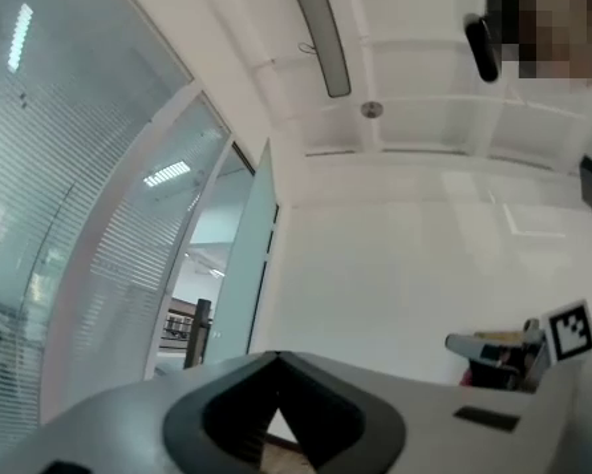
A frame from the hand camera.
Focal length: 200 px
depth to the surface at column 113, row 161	61.9 cm.
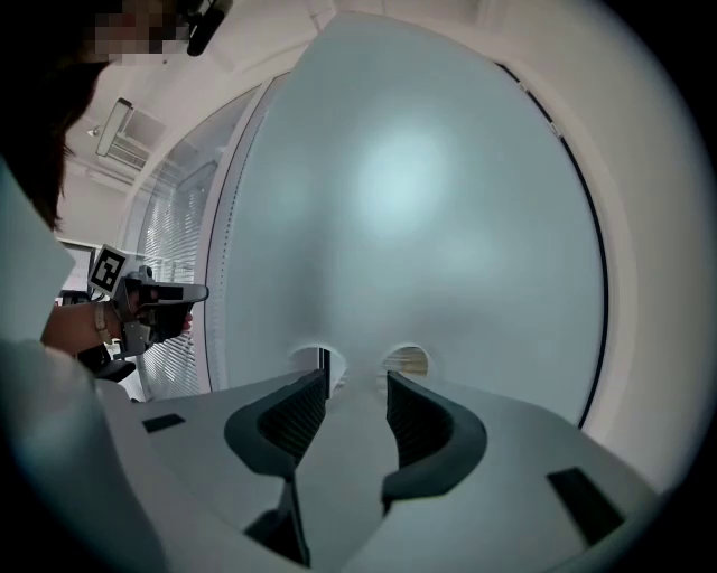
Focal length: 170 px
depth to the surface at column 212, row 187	48.7 cm.
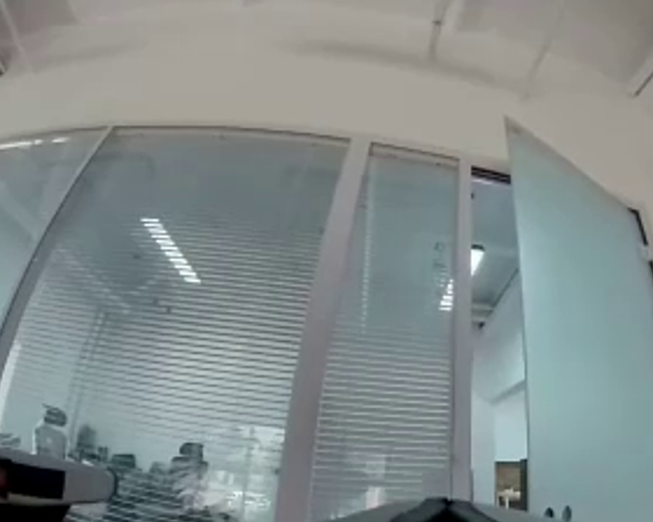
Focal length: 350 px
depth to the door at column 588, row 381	69.4 cm.
